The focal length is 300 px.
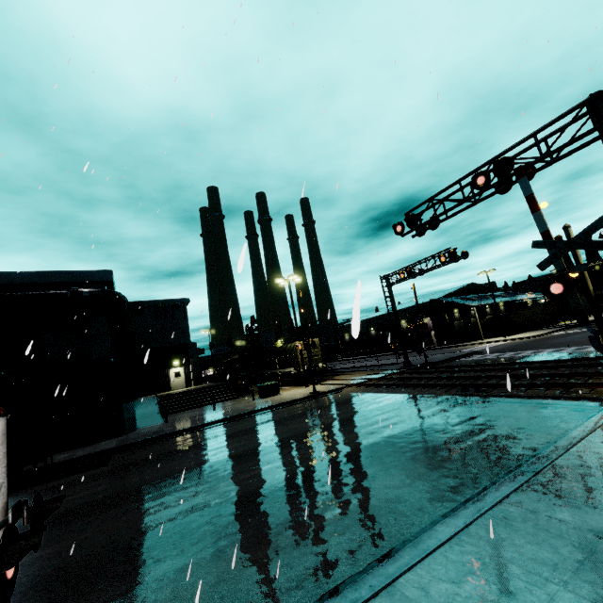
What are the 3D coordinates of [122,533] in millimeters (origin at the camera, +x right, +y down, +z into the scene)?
(-3967, 5160, 6699)

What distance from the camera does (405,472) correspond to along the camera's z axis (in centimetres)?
717

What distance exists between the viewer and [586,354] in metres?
18.7

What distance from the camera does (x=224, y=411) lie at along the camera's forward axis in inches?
823

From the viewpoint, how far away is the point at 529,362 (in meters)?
18.1

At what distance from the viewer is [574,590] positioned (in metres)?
3.16

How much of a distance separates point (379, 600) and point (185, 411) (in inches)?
990

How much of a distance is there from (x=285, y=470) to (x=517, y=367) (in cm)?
1488

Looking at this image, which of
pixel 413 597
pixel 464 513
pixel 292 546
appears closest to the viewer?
pixel 413 597

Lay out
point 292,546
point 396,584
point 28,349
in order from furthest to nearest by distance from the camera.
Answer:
1. point 292,546
2. point 396,584
3. point 28,349

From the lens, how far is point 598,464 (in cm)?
550

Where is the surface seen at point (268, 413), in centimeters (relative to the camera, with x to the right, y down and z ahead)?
(-200, 687, 1855)

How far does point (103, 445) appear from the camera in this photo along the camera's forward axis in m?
16.4

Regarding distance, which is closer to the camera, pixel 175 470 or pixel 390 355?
pixel 175 470

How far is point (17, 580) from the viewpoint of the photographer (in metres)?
5.63

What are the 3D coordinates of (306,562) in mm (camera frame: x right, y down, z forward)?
(81, 4077, 4719)

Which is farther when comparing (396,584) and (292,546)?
(292,546)

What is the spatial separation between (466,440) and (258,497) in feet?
19.2

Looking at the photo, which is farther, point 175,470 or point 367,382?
point 367,382

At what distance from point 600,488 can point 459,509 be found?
215 centimetres

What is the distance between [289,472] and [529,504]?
5656 mm

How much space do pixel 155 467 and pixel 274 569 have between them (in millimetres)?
8589

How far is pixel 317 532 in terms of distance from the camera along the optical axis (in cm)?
542
